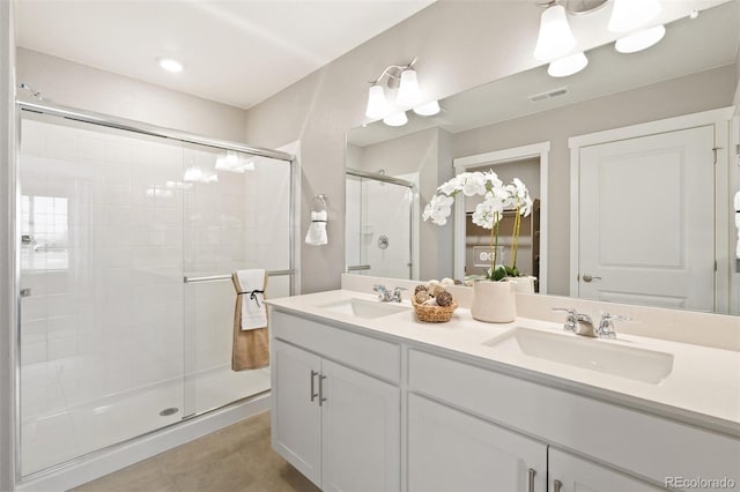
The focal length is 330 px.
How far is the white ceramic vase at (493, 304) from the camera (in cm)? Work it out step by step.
Edges: (471, 301), (516, 301)
Actual size ≈ 17.5 cm
Apparent size = 516 - 471 = 45 px
Distance from the camera = focal length · actual size / apparent size = 330 · 17.5 / 45 = 128.3 cm
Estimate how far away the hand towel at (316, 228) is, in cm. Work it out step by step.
Edges: (316, 211), (316, 246)
Actual size ≈ 23.2 cm
Apparent size = 246 - 211 = 35 px
Distance from the camera = focal length · actual size / apparent size = 330 · 23.2 / 35 = 218.7 cm
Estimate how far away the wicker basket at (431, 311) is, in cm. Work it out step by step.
Edges: (412, 305), (456, 307)
Actual size ≈ 17.8 cm
Apparent size = √((456 - 412)² + (307 - 305)²) = 44 px
Distance from the camera = focal length · actual size / apparent size = 330 · 17.8 / 44 = 133.5 cm
